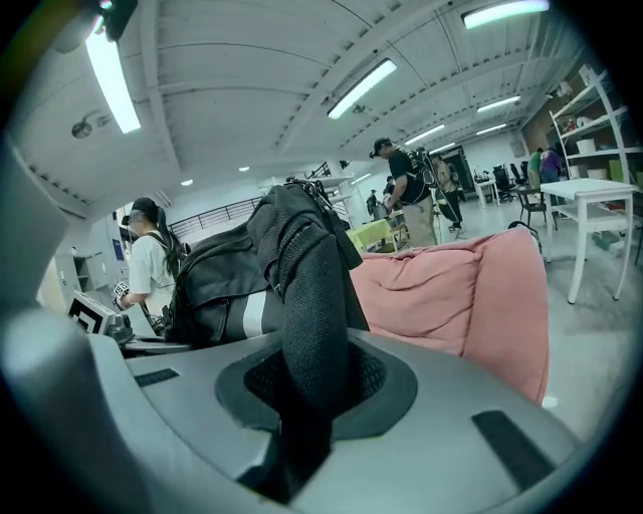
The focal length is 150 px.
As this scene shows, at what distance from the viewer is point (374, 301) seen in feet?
1.435

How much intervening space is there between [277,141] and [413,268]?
3.353 m

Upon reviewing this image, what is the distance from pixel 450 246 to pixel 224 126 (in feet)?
9.333

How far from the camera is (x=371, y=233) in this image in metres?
1.937

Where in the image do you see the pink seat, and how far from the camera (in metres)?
[453, 292], 0.272 metres

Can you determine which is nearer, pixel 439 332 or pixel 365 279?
pixel 439 332

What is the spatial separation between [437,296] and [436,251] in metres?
0.118

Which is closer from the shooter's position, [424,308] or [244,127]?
[424,308]

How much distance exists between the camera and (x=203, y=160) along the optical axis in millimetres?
2030

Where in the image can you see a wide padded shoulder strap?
[311,330]

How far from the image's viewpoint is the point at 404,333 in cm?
35.9

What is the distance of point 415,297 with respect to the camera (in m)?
0.341

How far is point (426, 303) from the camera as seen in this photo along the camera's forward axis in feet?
1.042

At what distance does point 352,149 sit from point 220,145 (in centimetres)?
351.7

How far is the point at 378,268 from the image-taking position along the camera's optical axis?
0.452 meters

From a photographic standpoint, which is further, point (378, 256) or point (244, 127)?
point (244, 127)

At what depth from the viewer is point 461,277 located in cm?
26.1

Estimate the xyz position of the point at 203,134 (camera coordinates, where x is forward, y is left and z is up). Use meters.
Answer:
(1.499, 1.697, 1.745)

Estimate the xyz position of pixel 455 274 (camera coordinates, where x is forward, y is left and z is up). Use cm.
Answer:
(27.3, -30.0, -4.4)
